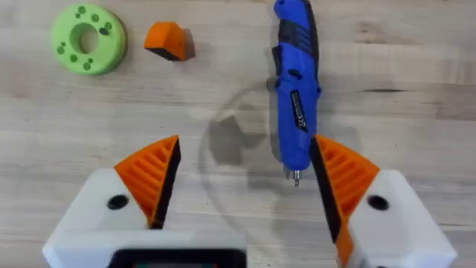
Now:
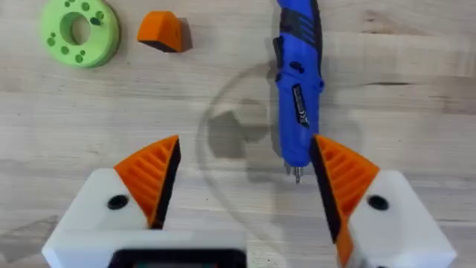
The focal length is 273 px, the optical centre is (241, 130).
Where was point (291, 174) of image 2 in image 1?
[290, 178]
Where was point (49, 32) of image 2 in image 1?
[59, 41]
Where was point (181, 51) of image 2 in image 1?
[184, 60]
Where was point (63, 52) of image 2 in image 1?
[72, 60]
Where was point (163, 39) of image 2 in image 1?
[168, 47]
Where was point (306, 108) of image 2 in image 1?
[304, 113]
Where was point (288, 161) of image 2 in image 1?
[288, 164]
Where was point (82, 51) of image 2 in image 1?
[90, 59]
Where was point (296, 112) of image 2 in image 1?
[294, 117]
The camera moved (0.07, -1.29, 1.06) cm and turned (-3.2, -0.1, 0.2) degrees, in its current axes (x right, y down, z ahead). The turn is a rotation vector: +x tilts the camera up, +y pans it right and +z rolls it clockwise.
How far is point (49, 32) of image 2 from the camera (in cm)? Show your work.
Match in image 1: (59, 41)
Lens distortion: small
Without the rotation = (59, 41) rotated by (3.2, 0.1, -0.2) degrees = (56, 25)
Disparity in x = 56 - 49 = 7 px, too small to triangulate
Depth by eye ≈ 32.2 cm
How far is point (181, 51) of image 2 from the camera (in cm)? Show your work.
Match in image 1: (184, 60)
Lens distortion: small
Without the rotation = (184, 60) rotated by (3.2, 0.1, -0.2) degrees = (183, 44)
Disparity in y = 44 - 51 = -7 px, too small to triangulate
Depth by eye ≈ 33.8 cm
